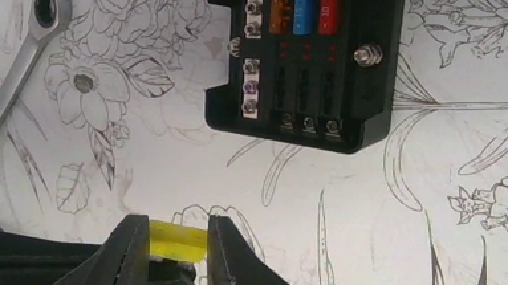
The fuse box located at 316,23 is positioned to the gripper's right.
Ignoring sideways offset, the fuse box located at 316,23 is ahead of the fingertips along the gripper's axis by 118 millimeters.
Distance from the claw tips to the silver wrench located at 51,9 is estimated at 306 millimeters.
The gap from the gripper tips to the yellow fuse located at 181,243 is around 7 millimeters.
